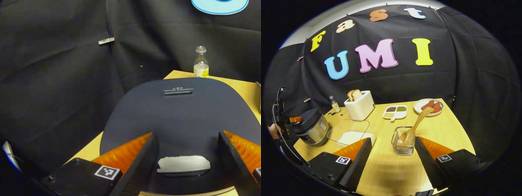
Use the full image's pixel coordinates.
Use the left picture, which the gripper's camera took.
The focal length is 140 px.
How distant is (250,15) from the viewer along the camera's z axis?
1.041ft

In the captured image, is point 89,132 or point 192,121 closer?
point 192,121

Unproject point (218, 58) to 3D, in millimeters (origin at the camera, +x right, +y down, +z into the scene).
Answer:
(410, -212, 538)

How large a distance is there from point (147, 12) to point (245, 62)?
1.991 ft

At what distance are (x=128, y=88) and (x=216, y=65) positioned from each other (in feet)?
2.028

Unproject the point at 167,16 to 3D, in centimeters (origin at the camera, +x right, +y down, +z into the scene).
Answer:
(15.2, -46.5, 57.9)

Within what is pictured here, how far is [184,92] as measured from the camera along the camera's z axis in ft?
0.726

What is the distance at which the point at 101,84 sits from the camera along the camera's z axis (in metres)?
0.905

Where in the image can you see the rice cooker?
[184, 115]

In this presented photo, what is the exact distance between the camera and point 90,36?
741mm

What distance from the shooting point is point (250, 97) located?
389 millimetres

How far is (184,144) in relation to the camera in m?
0.151

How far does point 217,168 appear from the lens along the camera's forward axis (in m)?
0.114

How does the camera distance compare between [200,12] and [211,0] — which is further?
[200,12]

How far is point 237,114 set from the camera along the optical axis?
0.494 ft

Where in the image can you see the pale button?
(184, 163)

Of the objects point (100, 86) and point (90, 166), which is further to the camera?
point (100, 86)

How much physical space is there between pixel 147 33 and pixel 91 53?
0.364 m

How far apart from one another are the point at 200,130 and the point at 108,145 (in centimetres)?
12.2
